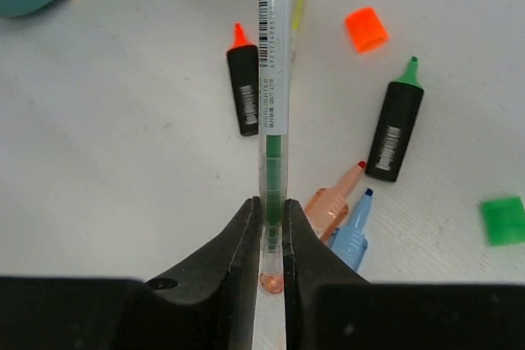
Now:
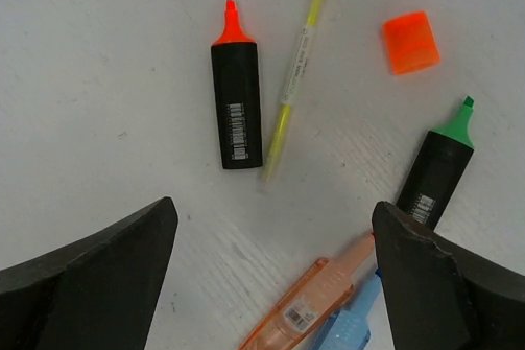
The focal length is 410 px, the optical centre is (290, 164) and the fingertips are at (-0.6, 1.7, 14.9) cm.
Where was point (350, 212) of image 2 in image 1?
[340, 154]
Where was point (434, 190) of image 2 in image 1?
[399, 122]
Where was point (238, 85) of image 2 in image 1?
[247, 72]
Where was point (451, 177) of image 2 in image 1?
[410, 111]
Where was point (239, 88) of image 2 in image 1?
[248, 74]
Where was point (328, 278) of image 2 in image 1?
[327, 200]
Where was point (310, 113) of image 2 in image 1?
[303, 90]
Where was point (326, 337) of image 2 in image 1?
[332, 248]
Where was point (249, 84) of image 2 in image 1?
[254, 70]
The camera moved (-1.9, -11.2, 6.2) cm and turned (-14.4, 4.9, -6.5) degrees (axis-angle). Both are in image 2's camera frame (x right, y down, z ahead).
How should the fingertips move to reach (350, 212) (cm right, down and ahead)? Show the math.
Same point in image 1: (340, 154)
Lens distortion: small
Corrected for the turn = (340, 154) rotated by (14.4, -4.9, 6.5) degrees = (313, 53)
Disparity in y = 53 - 212 = -159 px
Pixels from centre = 53 - 164 = -111 px
Depth = (focal length * move down - pixels from centre * move ahead) / disparity = (410 * (-11.2) - (-111) * 6.2) / (-159) = (-4592 - (-688.2)) / (-159) = -3903.8 / (-159) = 24.6 cm
Right of the camera = (x - centre x) * depth / focal length = (350 - 290) * 24.6 / 410 = 3.6 cm
Down from the camera = (y - centre y) * depth / focal length = (212 - 164) * 24.6 / 410 = 2.9 cm
Offset = (right, down, depth) - fingertips = (3.6, 2.9, 24.6) - (-0.6, 1.7, 14.9) = (4.2, 1.2, 9.7) cm
If I closed now, would that point be between the fingertips? no
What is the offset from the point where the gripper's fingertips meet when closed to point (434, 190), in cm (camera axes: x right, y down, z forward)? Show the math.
Same point in image 1: (399, 122)
Lens distortion: small
Corrected for the turn = (399, 122) rotated by (14.4, -4.9, 6.5) degrees = (377, 26)
Disparity in y = 26 - 190 = -164 px
Pixels from centre = 26 - 164 = -138 px
Depth = (focal length * move down - pixels from centre * move ahead) / disparity = (410 * (-11.2) - (-138) * 6.2) / (-164) = (-4592 - (-855.6)) / (-164) = -3736.4 / (-164) = 22.8 cm
Right of the camera = (x - centre x) * depth / focal length = (434 - 290) * 22.8 / 410 = 8.0 cm
Down from the camera = (y - centre y) * depth / focal length = (190 - 164) * 22.8 / 410 = 1.4 cm
Offset = (right, down, depth) - fingertips = (8.0, 1.4, 22.8) - (-0.6, 1.7, 14.9) = (8.6, -0.3, 7.9) cm
If I closed now, would that point be between the fingertips? no
